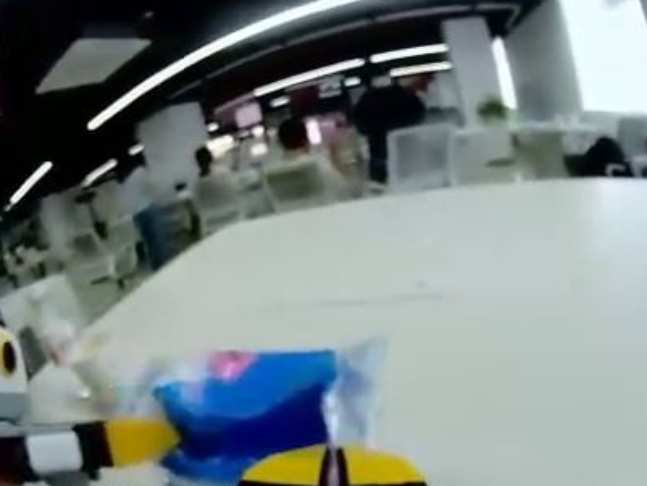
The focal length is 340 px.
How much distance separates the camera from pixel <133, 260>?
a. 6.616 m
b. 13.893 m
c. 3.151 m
c. 3.151 m
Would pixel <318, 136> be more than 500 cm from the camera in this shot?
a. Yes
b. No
b. No
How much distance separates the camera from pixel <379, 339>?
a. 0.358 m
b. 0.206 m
a. 0.358 m
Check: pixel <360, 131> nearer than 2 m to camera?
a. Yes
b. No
b. No
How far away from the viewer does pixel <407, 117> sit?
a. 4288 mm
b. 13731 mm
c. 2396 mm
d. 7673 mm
c. 2396 mm
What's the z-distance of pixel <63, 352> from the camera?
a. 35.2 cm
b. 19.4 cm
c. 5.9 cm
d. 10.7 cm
a. 35.2 cm
